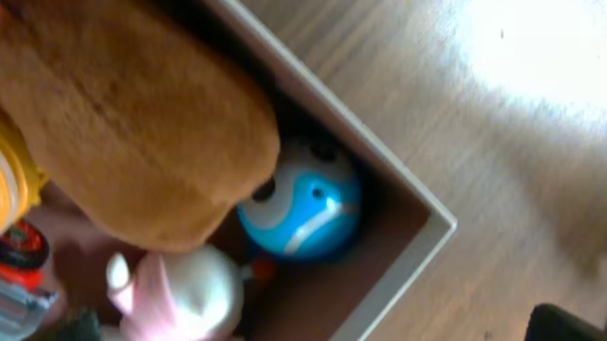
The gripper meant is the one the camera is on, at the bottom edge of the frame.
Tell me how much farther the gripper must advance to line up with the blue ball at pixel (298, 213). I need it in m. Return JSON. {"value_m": 0.090}
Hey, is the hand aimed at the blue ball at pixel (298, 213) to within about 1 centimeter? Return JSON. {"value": false}
